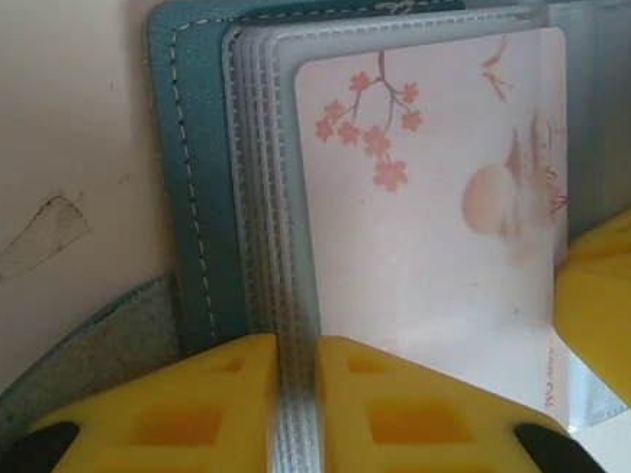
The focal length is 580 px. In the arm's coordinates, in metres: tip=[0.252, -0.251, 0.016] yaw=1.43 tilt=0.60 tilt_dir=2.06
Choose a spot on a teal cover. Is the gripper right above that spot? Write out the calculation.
Teal cover: pixel (176, 164)
Going straight down, the gripper lands at: (297, 361)
Error right in the picture ≈ -0.018 m
Error up in the picture ≈ 0.034 m
Picture right, in the arm's axes = (cos(yaw), sin(yaw)) = (cos(1.43), sin(1.43)) = (0.140, 0.990)
Picture up, in the arm's axes = (-sin(yaw), cos(yaw)) = (-0.990, 0.140)
Move = error right × picture right + error up × picture up = -0.018 × (0.140, 0.990) + 0.034 × (-0.990, 0.140) = (-0.036, -0.013) m
Target = tip + move = (0.252, -0.251) + (-0.036, -0.013) = (0.216, -0.264) m
Distance to move = √((-0.036)² + (-0.013)²) = 0.038 m
Lined up (within 0.02 m)? 0.038 ≥ 0.02, so no
